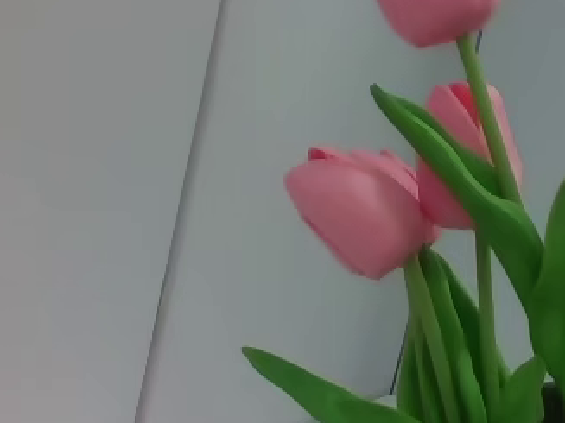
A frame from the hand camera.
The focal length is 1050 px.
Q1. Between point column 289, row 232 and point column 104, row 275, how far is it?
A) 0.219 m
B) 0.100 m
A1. A

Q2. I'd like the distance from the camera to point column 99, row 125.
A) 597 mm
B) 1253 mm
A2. A

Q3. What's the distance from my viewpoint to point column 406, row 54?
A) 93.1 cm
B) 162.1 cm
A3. A

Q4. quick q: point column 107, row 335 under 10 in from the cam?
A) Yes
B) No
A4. B

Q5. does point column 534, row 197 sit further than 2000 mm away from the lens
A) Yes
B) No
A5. B

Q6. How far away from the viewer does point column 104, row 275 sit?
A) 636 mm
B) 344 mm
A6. A

